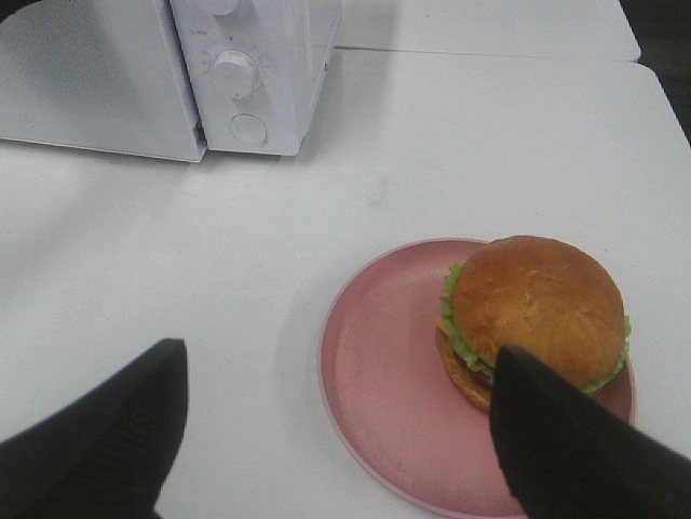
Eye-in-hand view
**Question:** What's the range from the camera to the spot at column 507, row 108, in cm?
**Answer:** approximately 60.8 cm

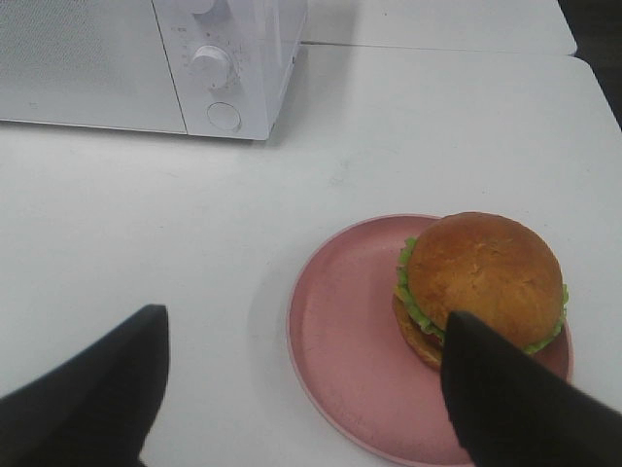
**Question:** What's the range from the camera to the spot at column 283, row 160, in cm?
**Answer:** approximately 53.9 cm

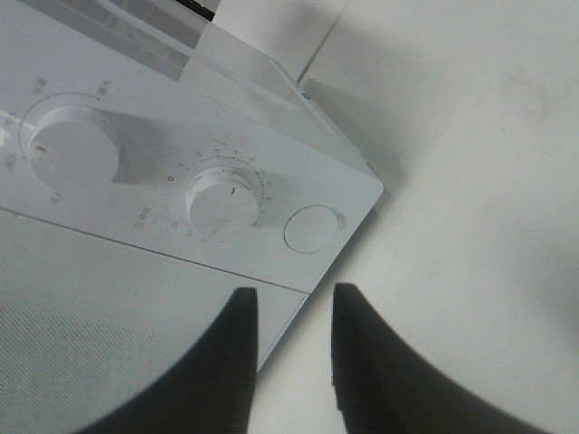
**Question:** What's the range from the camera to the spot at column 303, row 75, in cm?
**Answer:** approximately 49.0 cm

